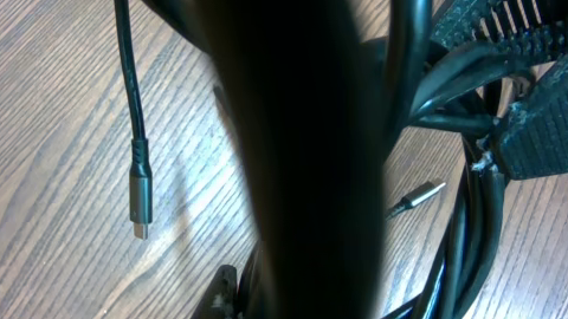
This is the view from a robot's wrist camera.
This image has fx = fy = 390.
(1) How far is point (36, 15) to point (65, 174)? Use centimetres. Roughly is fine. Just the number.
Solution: 15
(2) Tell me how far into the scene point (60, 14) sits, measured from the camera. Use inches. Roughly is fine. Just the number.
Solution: 13
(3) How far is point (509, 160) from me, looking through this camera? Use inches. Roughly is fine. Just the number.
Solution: 4
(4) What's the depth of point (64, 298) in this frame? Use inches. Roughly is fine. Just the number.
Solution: 11
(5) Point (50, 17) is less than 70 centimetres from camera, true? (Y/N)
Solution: Y.
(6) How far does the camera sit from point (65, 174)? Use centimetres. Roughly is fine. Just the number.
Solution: 29
